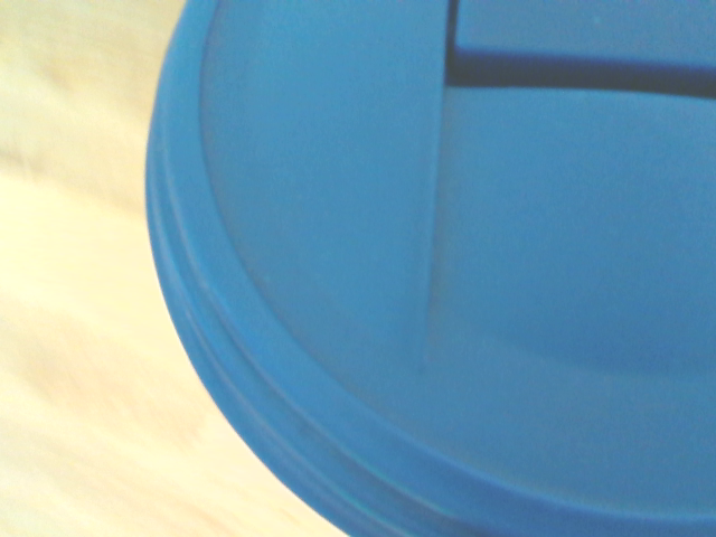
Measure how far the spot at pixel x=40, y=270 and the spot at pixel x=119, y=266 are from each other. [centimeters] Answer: 3.9 cm
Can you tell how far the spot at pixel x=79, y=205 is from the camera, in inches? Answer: 14.0 in
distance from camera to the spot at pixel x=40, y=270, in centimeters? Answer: 34.8 cm
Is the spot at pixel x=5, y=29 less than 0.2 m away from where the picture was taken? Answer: No
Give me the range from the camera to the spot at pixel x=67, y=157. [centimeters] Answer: 36.0 cm
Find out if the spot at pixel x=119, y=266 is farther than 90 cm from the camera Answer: No
